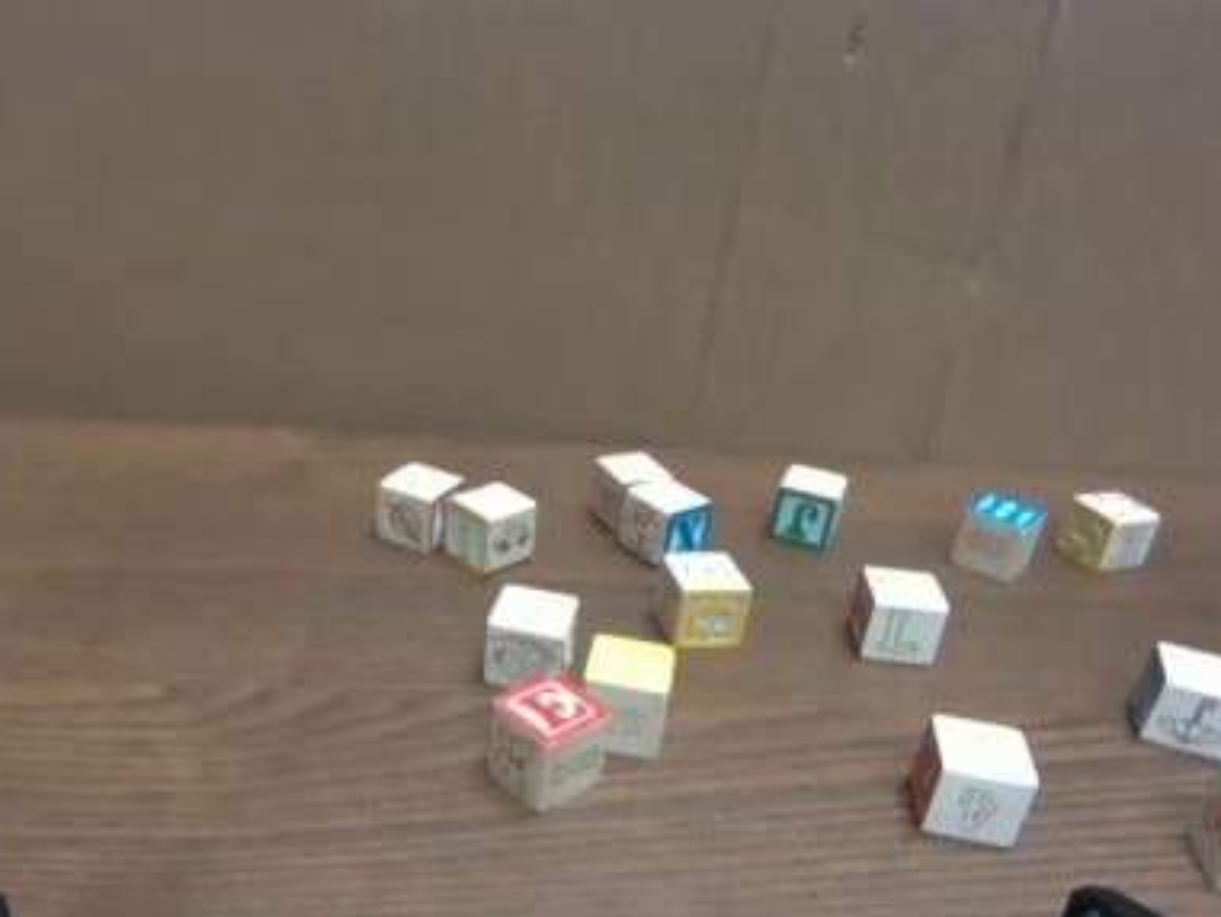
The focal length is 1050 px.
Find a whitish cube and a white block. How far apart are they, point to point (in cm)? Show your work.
Whitish cube: pixel (530, 630), depth ≈ 39.2 cm
White block: pixel (972, 771), depth ≈ 33.8 cm
Gap in the image plane ≈ 14.9 cm
Depth gap = 39.2 − 33.8 = 5.4 cm
Total distance = √(gap in the image plane² + depth gap²) = √(14.9² + 5.4²) = 15.8 cm
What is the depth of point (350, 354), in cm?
60.5
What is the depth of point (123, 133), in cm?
54.5
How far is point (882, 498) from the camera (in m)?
0.586
